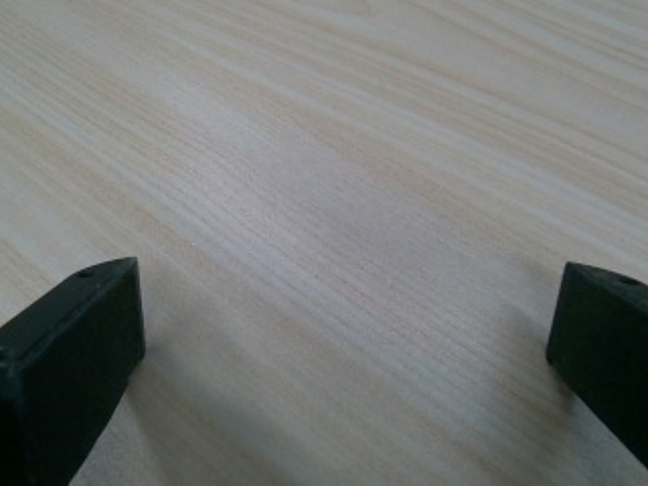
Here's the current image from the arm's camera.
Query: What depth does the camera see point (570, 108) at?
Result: 13.7 centimetres
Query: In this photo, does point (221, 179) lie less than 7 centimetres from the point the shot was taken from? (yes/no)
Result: No
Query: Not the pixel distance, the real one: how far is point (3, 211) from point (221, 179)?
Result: 5.8 centimetres
